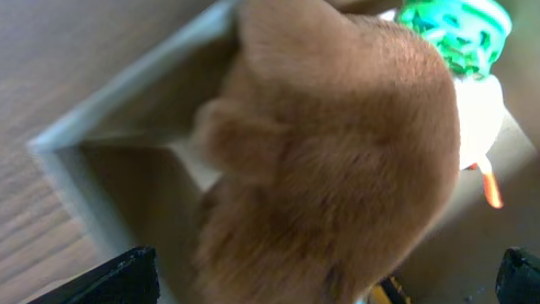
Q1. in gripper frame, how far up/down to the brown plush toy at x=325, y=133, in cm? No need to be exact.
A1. up 3 centimeters

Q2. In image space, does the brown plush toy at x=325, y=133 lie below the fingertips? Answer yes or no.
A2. no

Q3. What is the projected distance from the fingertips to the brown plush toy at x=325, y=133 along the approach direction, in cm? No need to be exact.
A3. approximately 3 centimeters

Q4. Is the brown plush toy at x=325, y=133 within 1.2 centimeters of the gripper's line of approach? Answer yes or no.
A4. no

